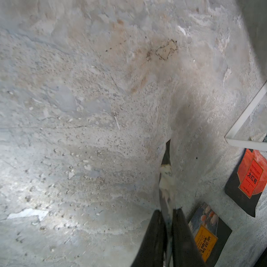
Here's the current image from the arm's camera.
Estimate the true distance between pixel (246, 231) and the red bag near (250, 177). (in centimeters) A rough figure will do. approx 9 cm
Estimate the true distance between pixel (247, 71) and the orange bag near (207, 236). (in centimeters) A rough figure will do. approx 22 cm
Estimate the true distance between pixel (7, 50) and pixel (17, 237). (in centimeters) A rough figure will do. approx 12 cm
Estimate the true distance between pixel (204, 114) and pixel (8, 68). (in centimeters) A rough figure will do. approx 18 cm
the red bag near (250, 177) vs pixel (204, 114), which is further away The red bag near (250, 177), it's more distant.
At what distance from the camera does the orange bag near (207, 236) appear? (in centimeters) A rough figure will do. Estimated at 18 cm.
